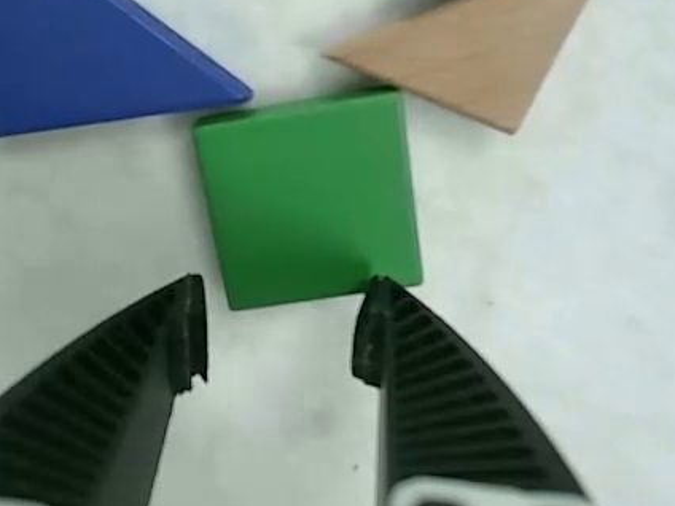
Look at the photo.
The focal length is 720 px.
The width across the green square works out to 3.5 cm.
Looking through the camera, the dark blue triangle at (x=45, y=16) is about 11.6 cm away.
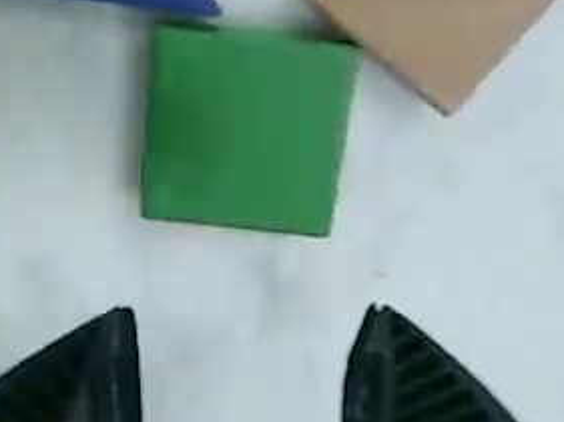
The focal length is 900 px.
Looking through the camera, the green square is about 15.8 cm away.
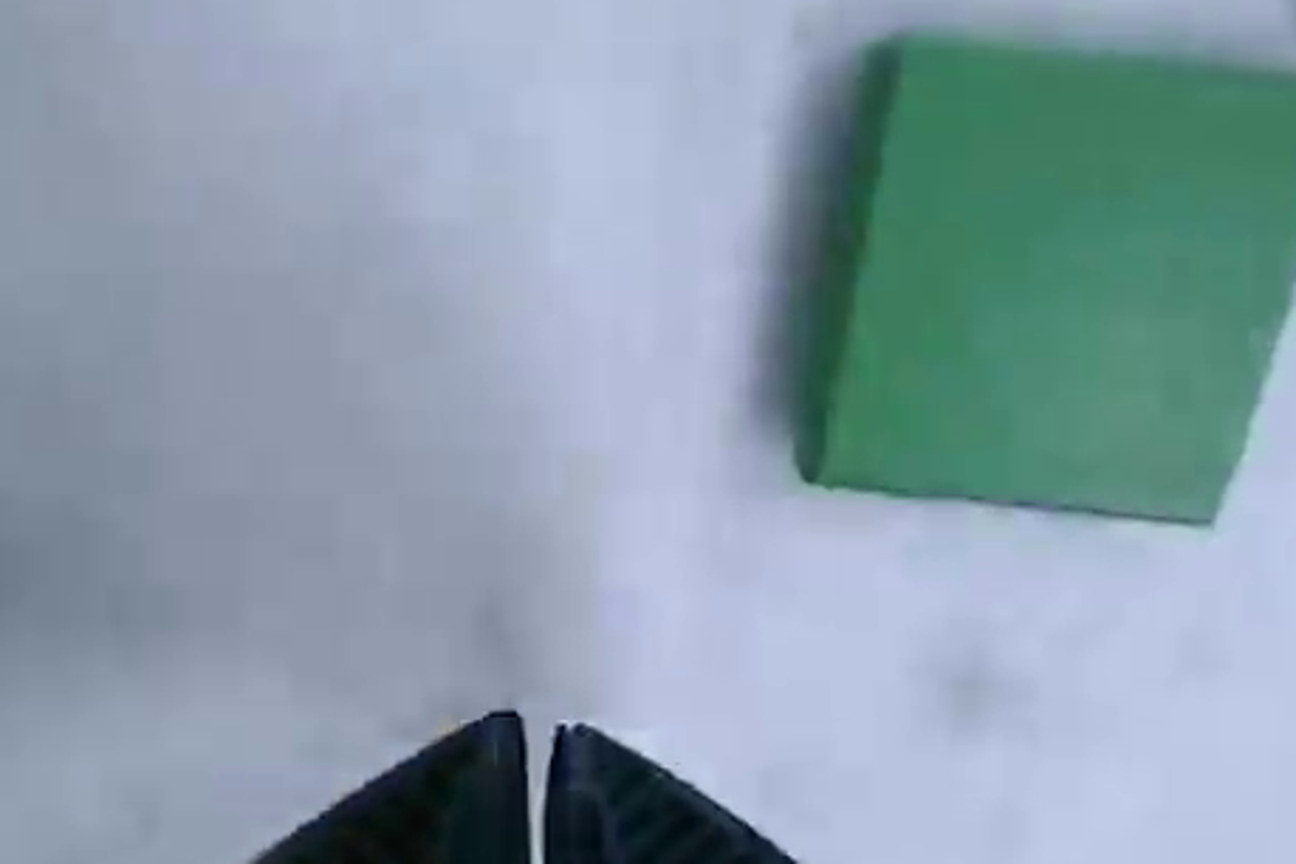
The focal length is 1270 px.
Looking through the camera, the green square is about 9.8 cm away.
